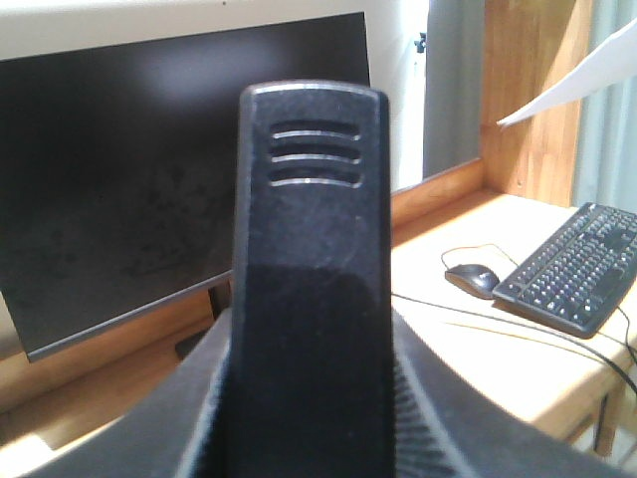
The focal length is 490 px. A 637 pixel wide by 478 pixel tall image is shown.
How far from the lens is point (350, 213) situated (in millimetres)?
92

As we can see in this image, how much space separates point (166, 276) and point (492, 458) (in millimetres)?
597

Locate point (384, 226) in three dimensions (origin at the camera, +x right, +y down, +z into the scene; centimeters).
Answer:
(1.5, 0.1, 9.3)

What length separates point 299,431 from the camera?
0.246ft

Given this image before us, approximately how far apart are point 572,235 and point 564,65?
35.6cm

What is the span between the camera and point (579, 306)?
75.3cm

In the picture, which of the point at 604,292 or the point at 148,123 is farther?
the point at 604,292

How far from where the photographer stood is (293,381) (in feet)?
0.267

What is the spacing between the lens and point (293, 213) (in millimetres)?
92

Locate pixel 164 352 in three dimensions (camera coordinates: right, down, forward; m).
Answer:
(-0.223, 0.214, 0.796)

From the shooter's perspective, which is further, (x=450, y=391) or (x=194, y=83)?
(x=194, y=83)

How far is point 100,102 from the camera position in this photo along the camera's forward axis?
1.758ft

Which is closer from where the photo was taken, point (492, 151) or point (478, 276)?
point (478, 276)

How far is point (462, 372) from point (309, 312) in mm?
651

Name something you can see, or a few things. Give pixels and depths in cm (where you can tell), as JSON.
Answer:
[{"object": "keyboard", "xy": [582, 270], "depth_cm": 83.8}, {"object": "paper", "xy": [572, 84]}, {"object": "black stapler", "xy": [311, 259], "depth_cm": 8.9}]

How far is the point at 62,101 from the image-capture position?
0.515 metres

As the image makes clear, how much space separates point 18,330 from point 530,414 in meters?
0.595

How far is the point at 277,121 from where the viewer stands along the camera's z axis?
0.096 metres
